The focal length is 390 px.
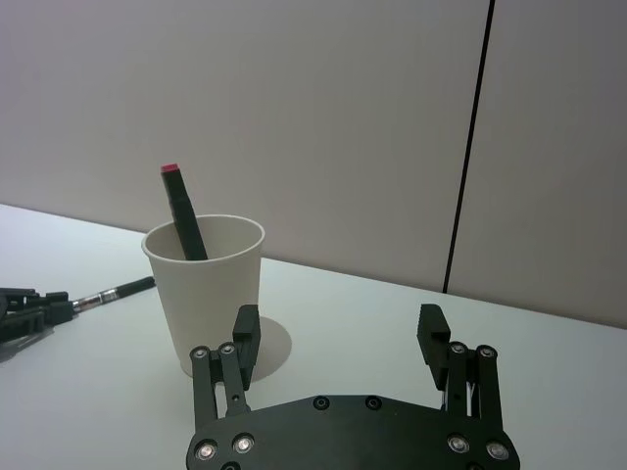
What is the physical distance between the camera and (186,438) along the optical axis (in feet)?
0.839

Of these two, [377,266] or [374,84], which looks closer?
[374,84]

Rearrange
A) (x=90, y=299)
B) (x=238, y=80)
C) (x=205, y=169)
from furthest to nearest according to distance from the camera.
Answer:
1. (x=205, y=169)
2. (x=238, y=80)
3. (x=90, y=299)

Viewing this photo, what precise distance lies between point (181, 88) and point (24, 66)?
264mm

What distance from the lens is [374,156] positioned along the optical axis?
40.6 centimetres

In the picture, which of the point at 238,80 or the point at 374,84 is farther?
the point at 238,80

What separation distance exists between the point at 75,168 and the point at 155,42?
25.0 centimetres

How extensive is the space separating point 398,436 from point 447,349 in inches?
2.10

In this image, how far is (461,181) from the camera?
0.385m

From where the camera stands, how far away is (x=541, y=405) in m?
0.284

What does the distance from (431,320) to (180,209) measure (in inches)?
8.39

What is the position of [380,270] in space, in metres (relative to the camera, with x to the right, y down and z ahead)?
(0.077, 0.042, 0.455)

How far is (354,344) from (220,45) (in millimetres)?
345

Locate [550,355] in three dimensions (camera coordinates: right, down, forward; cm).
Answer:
(20.7, 10.7, 33.6)

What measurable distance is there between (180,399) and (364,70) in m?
0.334

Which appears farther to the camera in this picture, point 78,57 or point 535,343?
point 78,57

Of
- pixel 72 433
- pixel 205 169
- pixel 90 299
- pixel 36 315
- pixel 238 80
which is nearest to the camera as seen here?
pixel 72 433

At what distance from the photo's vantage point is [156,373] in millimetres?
309

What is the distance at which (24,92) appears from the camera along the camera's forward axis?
0.554 m

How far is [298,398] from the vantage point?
288mm

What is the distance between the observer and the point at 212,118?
0.460 meters

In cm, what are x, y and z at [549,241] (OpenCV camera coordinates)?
(22.9, 0.6, 37.4)

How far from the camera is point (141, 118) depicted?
498 mm
